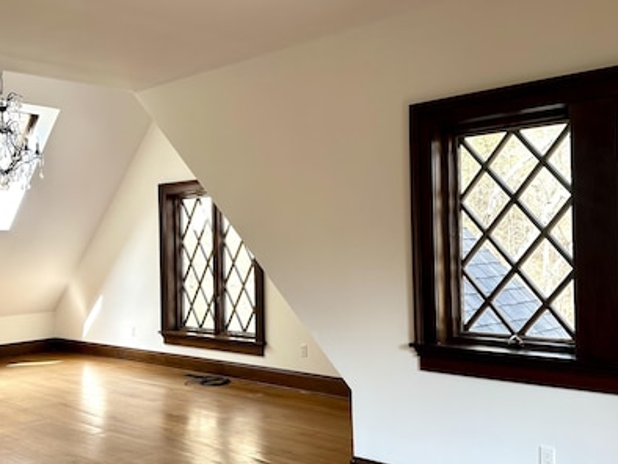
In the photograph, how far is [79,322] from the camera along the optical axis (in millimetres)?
7971

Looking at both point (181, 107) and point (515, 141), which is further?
point (181, 107)

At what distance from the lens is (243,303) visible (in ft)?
20.6

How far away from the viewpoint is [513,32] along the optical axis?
2.84 meters

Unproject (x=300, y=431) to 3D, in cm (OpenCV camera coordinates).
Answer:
(-6, 135, 454)

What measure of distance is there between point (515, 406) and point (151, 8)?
7.55ft

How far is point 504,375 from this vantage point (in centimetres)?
295

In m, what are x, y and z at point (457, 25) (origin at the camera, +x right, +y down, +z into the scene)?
(0.64, -0.89, 2.98)

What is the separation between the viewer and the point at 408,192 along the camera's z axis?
320 centimetres

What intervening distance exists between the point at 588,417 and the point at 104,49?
2.79m

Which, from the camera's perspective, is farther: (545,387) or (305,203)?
(305,203)

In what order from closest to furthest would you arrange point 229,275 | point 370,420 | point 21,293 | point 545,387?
point 545,387 < point 370,420 < point 229,275 < point 21,293

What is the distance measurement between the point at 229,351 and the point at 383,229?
11.2 ft

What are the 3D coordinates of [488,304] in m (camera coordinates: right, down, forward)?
(0.82, 0.33, 3.11)

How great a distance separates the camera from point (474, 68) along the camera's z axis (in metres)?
2.98

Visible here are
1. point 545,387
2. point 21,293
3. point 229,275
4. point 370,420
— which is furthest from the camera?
point 21,293

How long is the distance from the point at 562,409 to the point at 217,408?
3076 millimetres

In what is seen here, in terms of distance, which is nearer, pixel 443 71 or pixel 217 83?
pixel 443 71

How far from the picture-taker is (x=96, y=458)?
404cm

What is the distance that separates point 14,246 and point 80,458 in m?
3.57

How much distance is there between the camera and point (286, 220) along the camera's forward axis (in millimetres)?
3681

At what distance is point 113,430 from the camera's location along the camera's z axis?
184 inches

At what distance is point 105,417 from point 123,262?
264 cm
